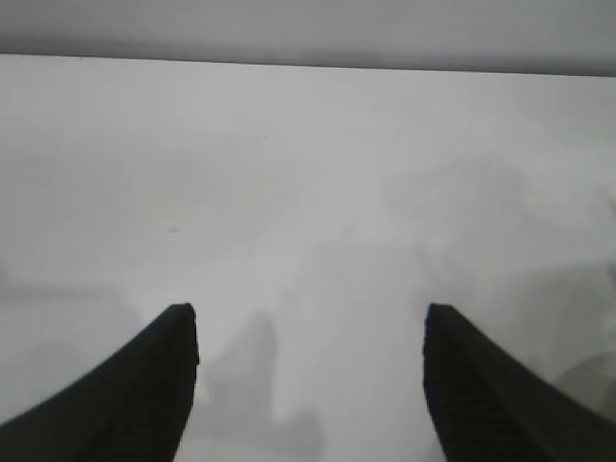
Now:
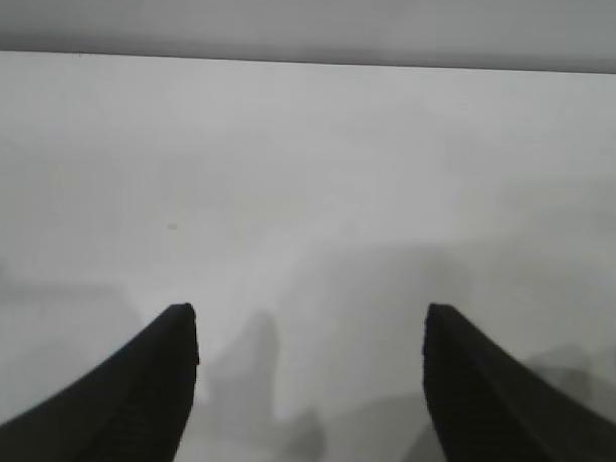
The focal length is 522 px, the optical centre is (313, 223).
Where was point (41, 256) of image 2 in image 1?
[42, 257]
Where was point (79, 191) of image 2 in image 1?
[80, 193]
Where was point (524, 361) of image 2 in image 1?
[524, 361]
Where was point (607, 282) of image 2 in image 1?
[607, 284]
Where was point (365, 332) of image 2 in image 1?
[365, 333]
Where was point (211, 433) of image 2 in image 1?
[211, 433]
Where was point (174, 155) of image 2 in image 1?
[174, 157]
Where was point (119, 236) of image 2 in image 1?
[120, 237]
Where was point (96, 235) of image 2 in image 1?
[97, 236]
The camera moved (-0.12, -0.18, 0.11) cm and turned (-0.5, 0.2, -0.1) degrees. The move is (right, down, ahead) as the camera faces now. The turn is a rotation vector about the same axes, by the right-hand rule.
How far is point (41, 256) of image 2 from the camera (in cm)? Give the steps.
Same point in image 1: (42, 257)
Lens distortion: small
With the camera's turn undone = (42, 257) rotated by (0.5, -0.2, 0.1) degrees = (40, 252)
Parallax in y = 252 - 256 = -4 px, too small to triangulate
Depth by eye ≈ 23.0 cm
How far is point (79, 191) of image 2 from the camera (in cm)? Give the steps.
Same point in image 1: (80, 193)
Lens distortion: small
With the camera's turn undone = (80, 193) rotated by (0.5, -0.2, 0.1) degrees = (78, 188)
Parallax in y = 188 - 191 = -3 px, too small to triangulate
Depth by eye ≈ 24.5 cm
